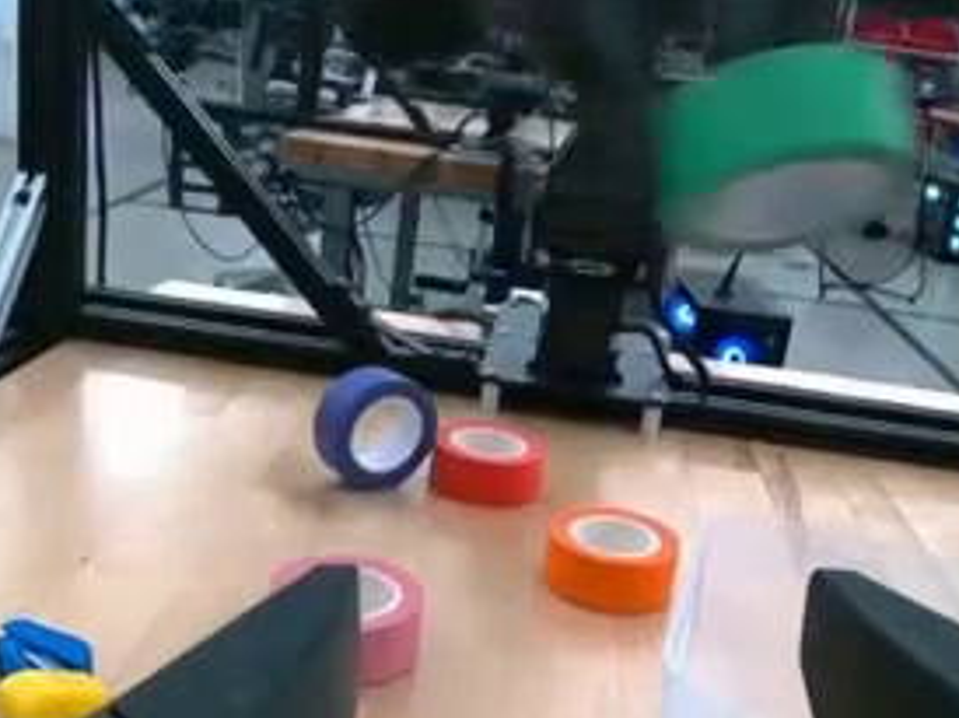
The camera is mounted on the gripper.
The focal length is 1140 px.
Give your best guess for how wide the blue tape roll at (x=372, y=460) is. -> I'd put it at 6.1 cm.
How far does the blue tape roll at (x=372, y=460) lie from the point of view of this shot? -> 59.6 cm from the camera.
